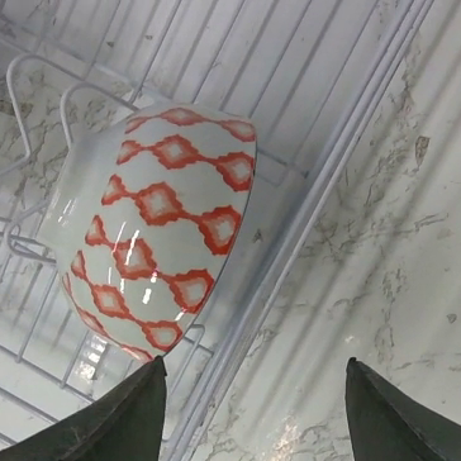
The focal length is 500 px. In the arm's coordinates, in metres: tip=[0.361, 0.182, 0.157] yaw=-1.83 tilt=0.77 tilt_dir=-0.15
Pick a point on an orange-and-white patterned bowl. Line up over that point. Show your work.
Orange-and-white patterned bowl: pixel (141, 224)
Where the gripper would land: (284, 314)
Gap right in the picture: about -0.040 m
Gap up in the picture: about 0.045 m
Picture right, in the arm's axes = (cos(yaw), sin(yaw)) = (cos(-1.83), sin(-1.83)) = (-0.256, -0.967)
Picture up, in the arm's axes = (-sin(yaw), cos(yaw)) = (0.967, -0.256)
Move = gap right * picture right + gap up * picture up = -0.040 * (-0.256, -0.967) + 0.045 * (0.967, -0.256) = (0.054, 0.027) m
New position = tip + move = (0.361, 0.182) + (0.054, 0.027) = (0.415, 0.209) m
Length of the move = sqrt(0.054^2 + 0.027^2) = 0.060 m
Lined up already (within 0.02 m)? 0.060 >= 0.02, so no
